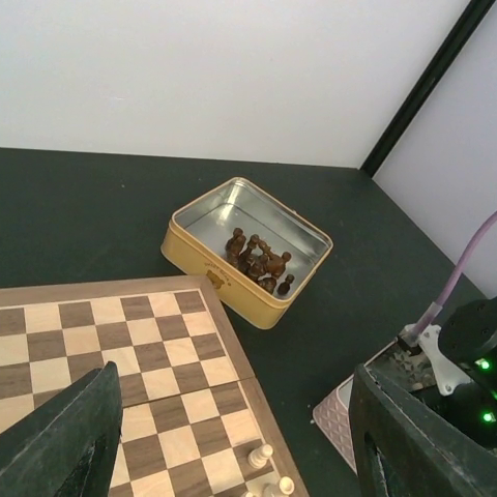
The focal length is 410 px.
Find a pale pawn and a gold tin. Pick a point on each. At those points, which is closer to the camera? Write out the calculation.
Pale pawn: at (259, 456), depth ≈ 34.5 cm
Gold tin: at (202, 227), depth ≈ 59.9 cm
Comparison: 34.5 < 59.9
Answer: pale pawn
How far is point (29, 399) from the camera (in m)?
0.33
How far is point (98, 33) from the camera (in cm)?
54.2
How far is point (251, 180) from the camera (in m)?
0.76
